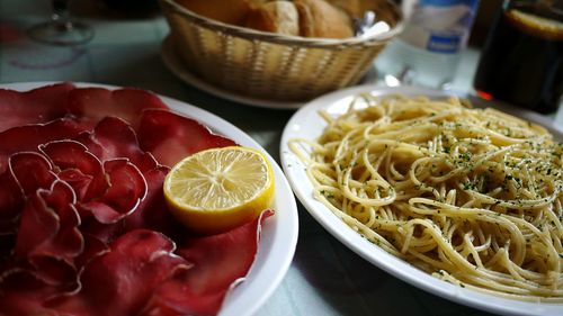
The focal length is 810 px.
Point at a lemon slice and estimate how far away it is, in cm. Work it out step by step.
Location: (220, 189)
Edges: (167, 201), (273, 175)
Span in pixels = sqrt((273 - 167)^2 + (201 - 175)^2) = 109 px
Physical span ≈ 6.6 cm
Distance from the camera = focal length * physical span / span in pixels = 810 * 6.6 / 109 = 49.0 cm
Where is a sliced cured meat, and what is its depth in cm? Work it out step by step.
Location: (112, 104)
Edges: (68, 101), (166, 105)
Span in pixels = sqrt((166 - 68)^2 + (105 - 101)^2) = 98 px
Physical span ≈ 6.7 cm
Distance from the camera = focal length * physical span / span in pixels = 810 * 6.7 / 98 = 55.4 cm
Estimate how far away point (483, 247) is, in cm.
53.3
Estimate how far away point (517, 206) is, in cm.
54.8
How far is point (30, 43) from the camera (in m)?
0.729
